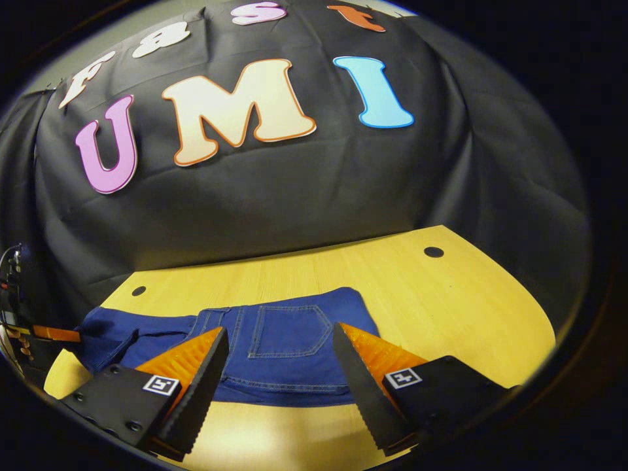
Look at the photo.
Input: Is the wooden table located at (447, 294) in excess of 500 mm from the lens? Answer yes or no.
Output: No
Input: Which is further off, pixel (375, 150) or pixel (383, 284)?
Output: pixel (375, 150)
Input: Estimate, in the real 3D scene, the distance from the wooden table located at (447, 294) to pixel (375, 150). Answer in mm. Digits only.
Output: 424
